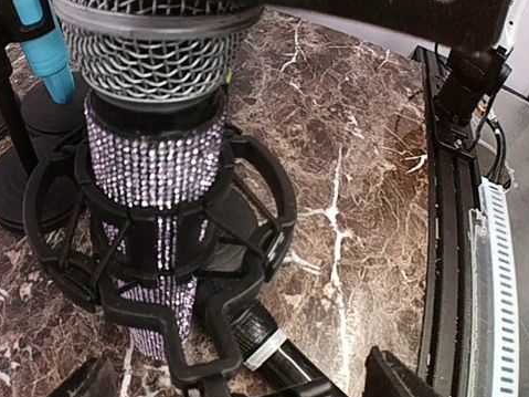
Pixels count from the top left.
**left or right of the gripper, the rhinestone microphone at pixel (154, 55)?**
left

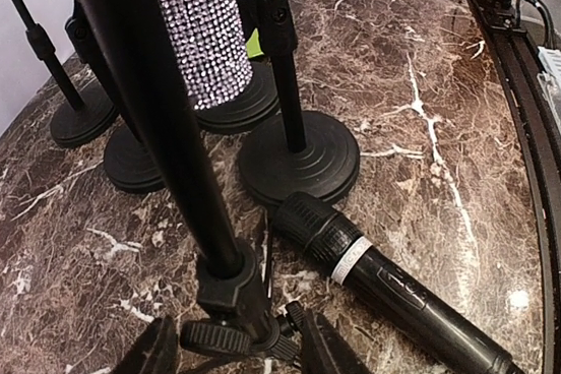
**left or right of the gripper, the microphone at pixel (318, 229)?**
right

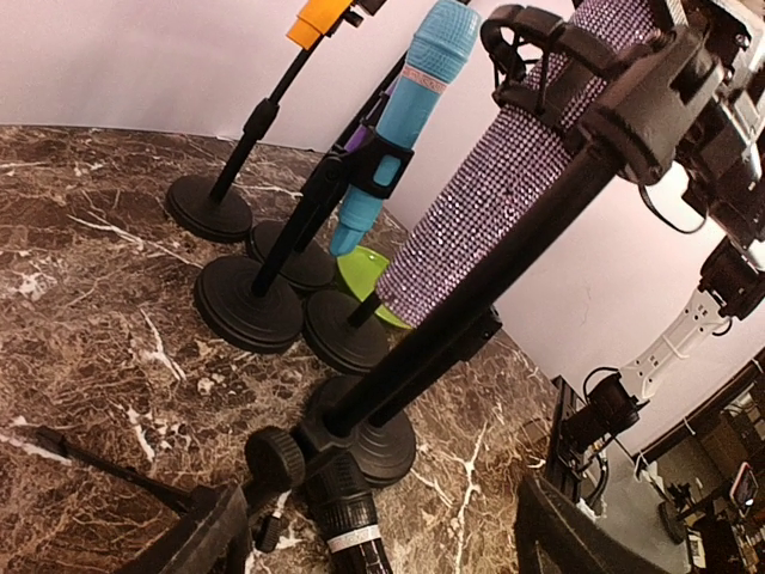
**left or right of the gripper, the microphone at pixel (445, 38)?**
right

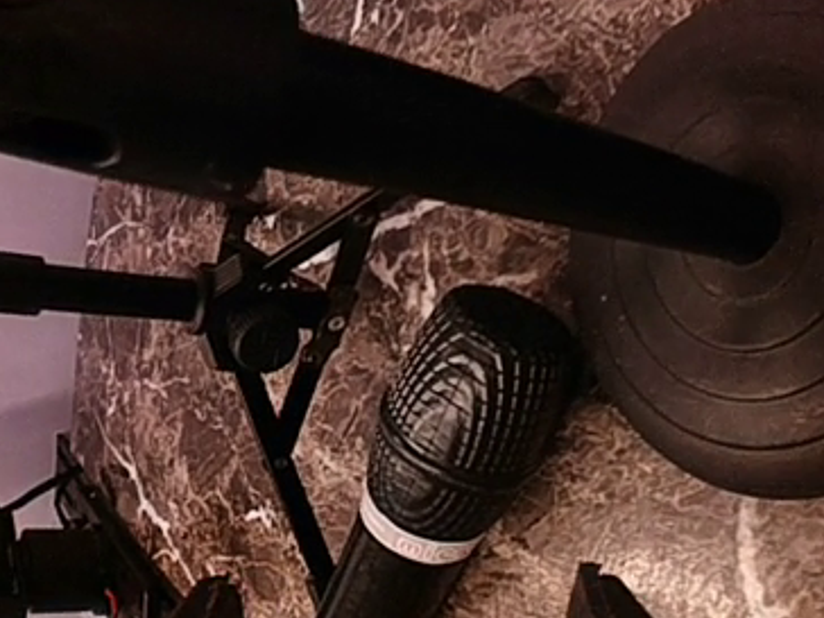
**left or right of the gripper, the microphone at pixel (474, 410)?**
right

